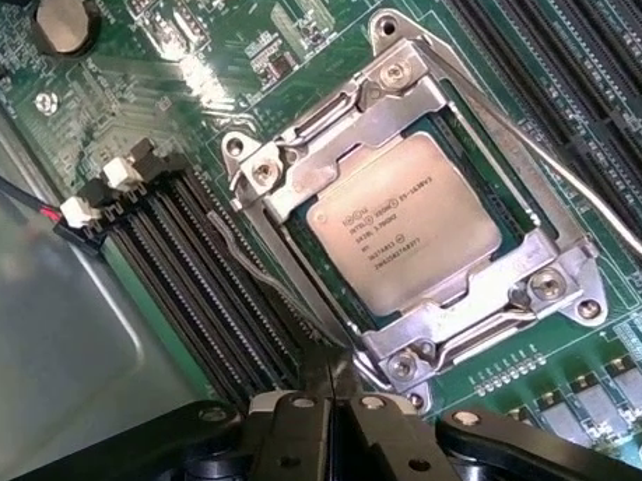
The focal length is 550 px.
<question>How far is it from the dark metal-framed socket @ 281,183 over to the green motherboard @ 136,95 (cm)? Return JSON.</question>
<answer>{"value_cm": 5.7}</answer>
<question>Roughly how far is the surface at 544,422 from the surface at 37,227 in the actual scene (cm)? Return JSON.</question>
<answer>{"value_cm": 16.5}</answer>
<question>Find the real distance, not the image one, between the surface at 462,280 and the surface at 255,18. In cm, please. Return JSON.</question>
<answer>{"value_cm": 9.6}</answer>
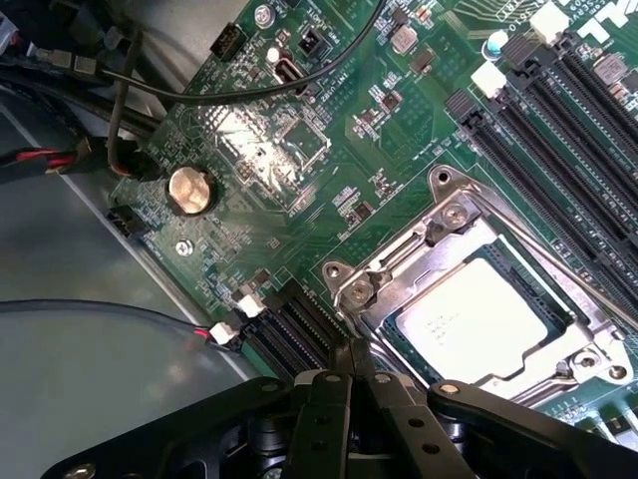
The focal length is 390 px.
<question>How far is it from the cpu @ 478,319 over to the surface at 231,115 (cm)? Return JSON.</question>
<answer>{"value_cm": 12.3}</answer>
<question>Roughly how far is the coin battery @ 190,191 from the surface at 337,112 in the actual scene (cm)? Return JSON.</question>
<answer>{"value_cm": 6.9}</answer>
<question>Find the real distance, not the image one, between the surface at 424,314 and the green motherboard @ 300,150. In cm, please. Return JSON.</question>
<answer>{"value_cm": 7.9}</answer>
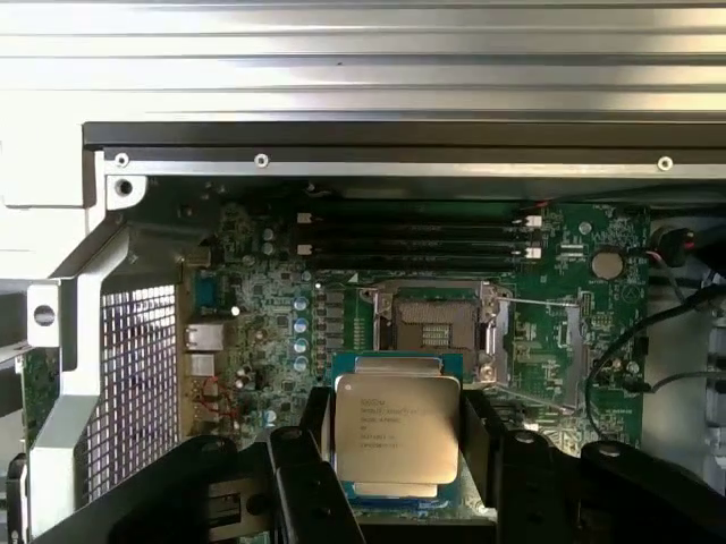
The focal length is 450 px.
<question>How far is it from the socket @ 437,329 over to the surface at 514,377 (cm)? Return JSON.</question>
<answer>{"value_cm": 6.4}</answer>
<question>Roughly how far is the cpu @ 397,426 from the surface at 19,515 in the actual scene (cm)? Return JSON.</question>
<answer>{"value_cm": 25.7}</answer>
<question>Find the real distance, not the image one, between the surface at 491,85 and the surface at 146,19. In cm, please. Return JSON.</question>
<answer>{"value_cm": 12.2}</answer>
